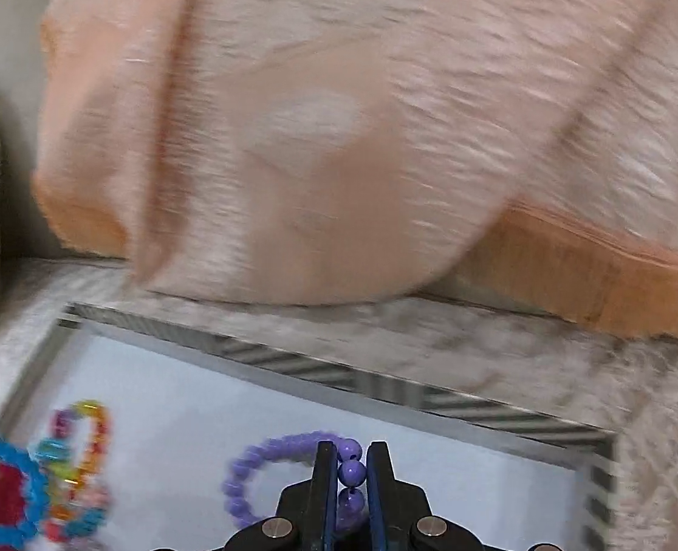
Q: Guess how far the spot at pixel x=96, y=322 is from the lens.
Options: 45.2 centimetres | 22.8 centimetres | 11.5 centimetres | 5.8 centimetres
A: 22.8 centimetres
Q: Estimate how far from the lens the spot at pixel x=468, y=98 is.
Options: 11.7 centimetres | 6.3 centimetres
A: 11.7 centimetres
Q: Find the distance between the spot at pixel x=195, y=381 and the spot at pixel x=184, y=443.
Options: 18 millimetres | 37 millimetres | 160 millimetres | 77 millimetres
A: 37 millimetres
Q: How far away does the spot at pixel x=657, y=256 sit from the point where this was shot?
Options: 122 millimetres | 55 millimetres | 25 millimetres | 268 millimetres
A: 122 millimetres
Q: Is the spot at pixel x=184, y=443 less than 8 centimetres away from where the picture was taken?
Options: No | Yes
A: No
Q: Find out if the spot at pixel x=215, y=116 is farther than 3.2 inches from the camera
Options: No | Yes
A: Yes
